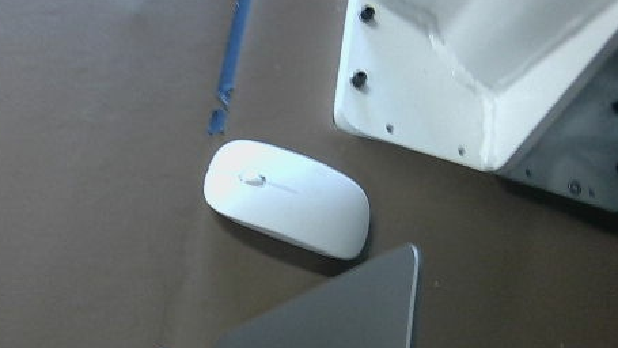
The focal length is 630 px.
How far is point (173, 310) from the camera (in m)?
0.370
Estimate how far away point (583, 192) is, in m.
0.498
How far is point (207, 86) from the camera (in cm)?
42.3
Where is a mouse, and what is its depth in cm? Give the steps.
Position in the image: (270, 189)
Opposite edges: (208, 166), (369, 225)
Span in pixels = √((369 − 208)² + (225 − 166)²) = 171 px
Actual span ≈ 11.1 cm
Depth = focal length × actual span / span in pixels = 630 × 11.1 / 171 = 40.9 cm
